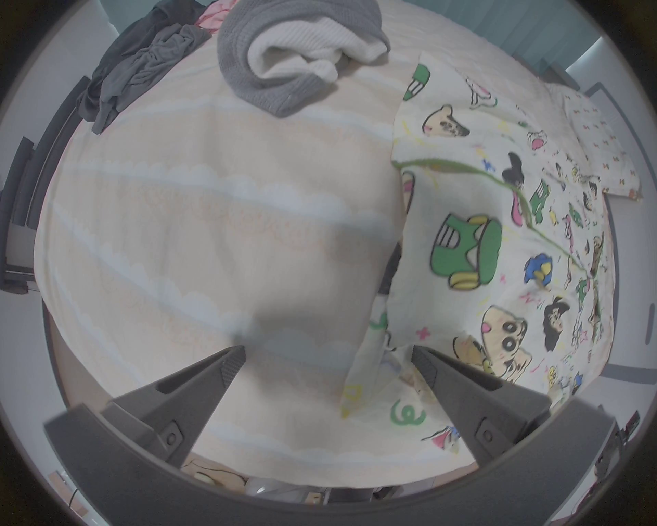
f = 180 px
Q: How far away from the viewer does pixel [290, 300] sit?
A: about 0.092 metres
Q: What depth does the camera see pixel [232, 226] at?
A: about 0.095 metres
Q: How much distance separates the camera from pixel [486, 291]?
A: about 0.076 metres
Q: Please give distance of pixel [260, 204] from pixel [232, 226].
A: about 0.021 metres
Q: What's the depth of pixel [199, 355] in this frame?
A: about 0.084 metres
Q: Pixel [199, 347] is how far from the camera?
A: about 0.085 metres
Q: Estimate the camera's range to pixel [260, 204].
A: about 0.098 metres
